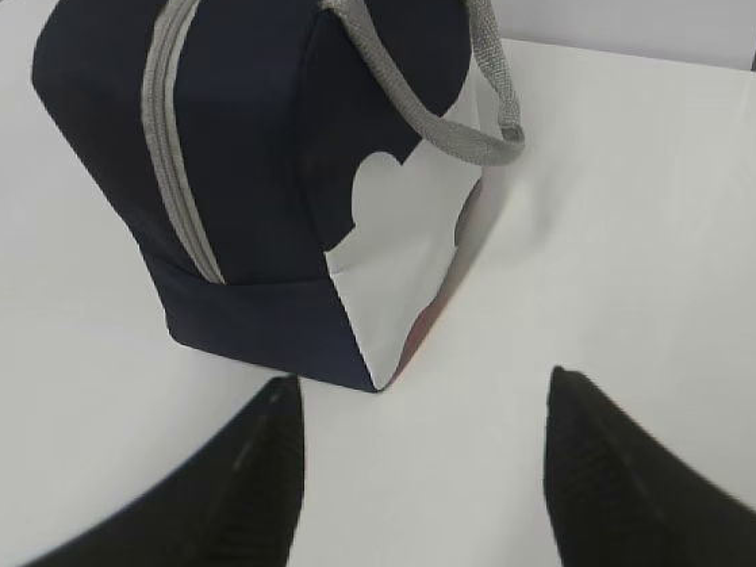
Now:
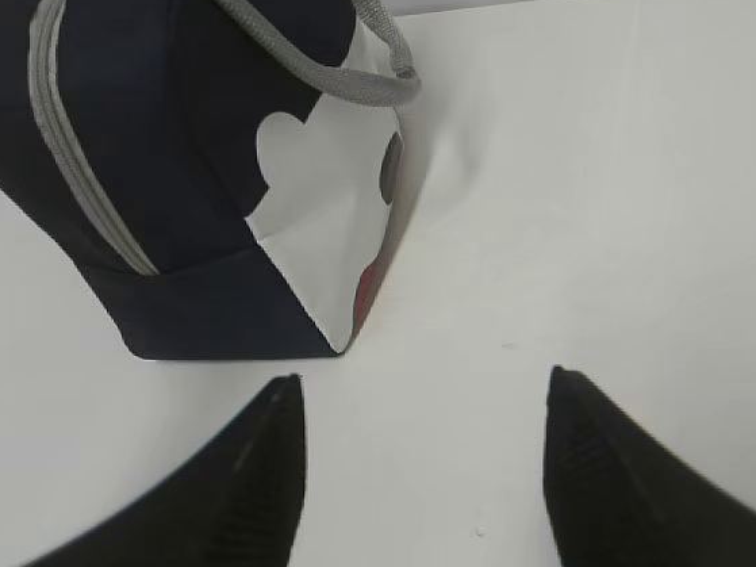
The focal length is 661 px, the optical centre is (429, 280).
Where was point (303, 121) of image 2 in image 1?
[401, 162]
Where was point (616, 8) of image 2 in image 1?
[723, 88]
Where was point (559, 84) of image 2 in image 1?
[651, 156]
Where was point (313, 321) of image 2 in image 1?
[362, 357]
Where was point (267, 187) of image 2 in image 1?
[353, 226]
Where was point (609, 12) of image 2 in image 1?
[716, 91]
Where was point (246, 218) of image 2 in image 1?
[326, 253]
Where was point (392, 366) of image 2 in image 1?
[430, 418]
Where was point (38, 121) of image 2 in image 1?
[144, 121]
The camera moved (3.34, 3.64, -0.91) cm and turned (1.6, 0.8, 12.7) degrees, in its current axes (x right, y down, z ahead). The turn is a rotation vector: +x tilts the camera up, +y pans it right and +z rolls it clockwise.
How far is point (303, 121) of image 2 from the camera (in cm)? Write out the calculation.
Match in image 1: (401, 162)
Lens distortion: small
Corrected for the turn = (401, 162) rotated by (-1.6, -0.8, -12.7) degrees = (369, 191)
Parallax in y = 191 - 121 = 70 px
Pixels from centre = 191 - 280 = -89 px
Depth = (focal length · move down - pixels from centre · move ahead) / parallax = (661 · 3.64 - (-89) · (-0.91)) / 70 = (2406.04 - 80.99) / 70 = 2325.05 / 70 = 33.2 cm
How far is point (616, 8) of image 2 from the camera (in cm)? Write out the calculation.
Match in image 1: (723, 88)
Lens distortion: small
Corrected for the turn = (723, 88) rotated by (-1.6, -0.8, -12.7) degrees = (663, 51)
Parallax in x = 663 - 616 = 47 px
Pixels from centre = 663 - 429 = 234 px
Depth = (focal length · move right - pixels from centre · move ahead) / parallax = (661 · 3.34 - 234 · (-0.91)) / 47 = (2207.74 - (-212.94)) / 47 = 2420.68 / 47 = 51.5 cm
